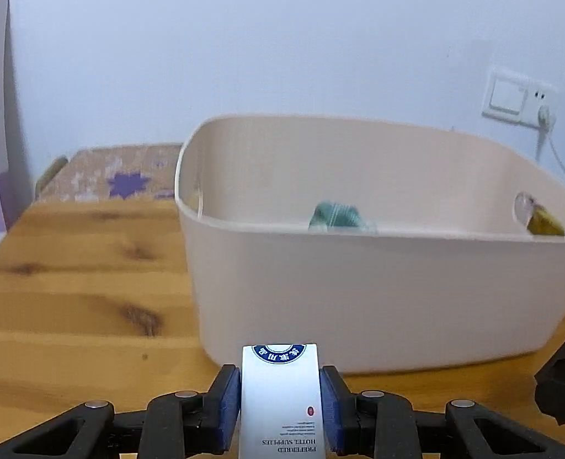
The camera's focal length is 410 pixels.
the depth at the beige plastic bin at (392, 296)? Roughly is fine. Roughly 0.21 metres
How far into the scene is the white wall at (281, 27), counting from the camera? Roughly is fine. Roughly 0.56 metres
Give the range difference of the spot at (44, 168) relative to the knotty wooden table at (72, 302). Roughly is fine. Roughly 0.32 metres
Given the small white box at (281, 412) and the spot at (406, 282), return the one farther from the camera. The spot at (406, 282)
